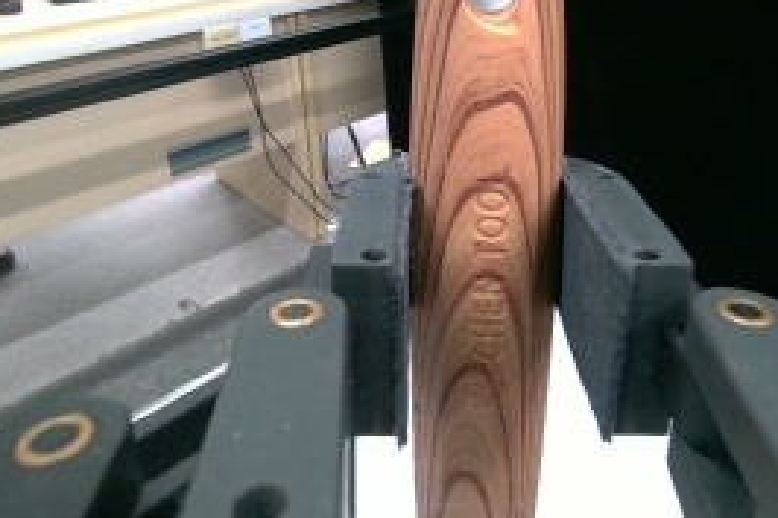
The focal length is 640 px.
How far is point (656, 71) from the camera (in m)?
1.10
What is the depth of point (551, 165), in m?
0.10
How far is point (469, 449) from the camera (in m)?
0.11
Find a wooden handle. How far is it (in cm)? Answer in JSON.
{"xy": [489, 54], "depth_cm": 9.5}
